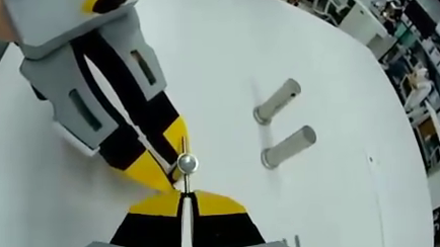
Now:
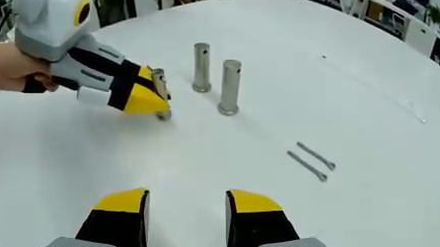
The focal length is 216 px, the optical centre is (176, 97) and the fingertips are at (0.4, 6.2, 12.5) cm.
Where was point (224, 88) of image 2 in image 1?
[283, 144]
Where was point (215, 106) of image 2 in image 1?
[261, 148]
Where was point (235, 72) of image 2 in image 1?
[305, 141]
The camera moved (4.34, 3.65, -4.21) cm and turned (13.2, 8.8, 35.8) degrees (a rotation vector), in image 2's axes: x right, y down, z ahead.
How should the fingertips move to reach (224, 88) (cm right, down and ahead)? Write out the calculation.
In image 1: (283, 144)
Lens distortion: too large to triangulate
Estimated depth ≈ 23.6 cm
Right of the camera ≈ 5.4 cm
Down from the camera ≈ -0.9 cm
From the fingertips = (right, down, depth) − fingertips = (5.4, -0.9, 23.6) − (0.4, 6.2, 12.5) = (5.0, -7.1, 11.1) cm
Between the fingers? no
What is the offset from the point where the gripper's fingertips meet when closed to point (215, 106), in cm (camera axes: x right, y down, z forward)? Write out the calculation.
In image 1: (261, 148)
Lens distortion: too large to triangulate
Estimated depth ≈ 26.5 cm
Right of the camera = (x − centre x) × depth ÷ focal length = (215 − 176) × 26.5 ÷ 216 = 4.8 cm
Down from the camera = (y − centre y) × depth ÷ focal length = (106 − 97) × 26.5 ÷ 216 = 1.1 cm
From the fingertips = (right, down, depth) − fingertips = (4.8, 1.1, 26.5) − (0.4, 6.2, 12.5) = (4.4, -5.1, 14.0) cm
Between the fingers? no
